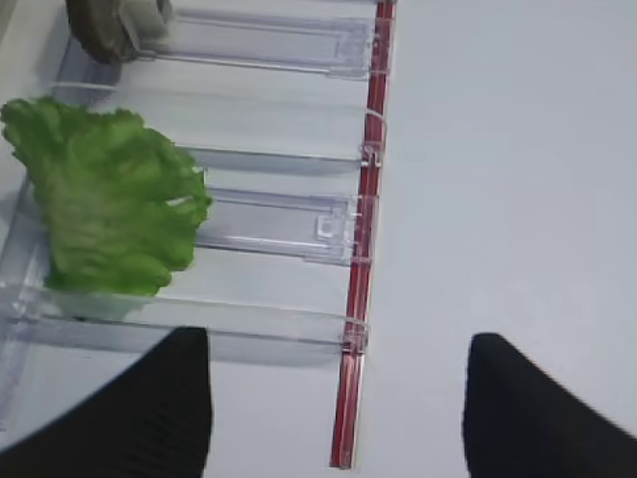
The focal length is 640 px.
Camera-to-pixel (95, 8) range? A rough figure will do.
around 12 inches
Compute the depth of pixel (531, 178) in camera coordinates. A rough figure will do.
around 14 inches
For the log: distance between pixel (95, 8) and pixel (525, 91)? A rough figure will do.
around 9 inches
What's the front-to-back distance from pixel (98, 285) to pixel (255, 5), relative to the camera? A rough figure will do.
around 3 inches
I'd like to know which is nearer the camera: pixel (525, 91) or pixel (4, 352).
pixel (4, 352)
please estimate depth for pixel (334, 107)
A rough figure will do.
around 15 inches
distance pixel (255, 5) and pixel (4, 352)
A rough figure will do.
around 10 inches
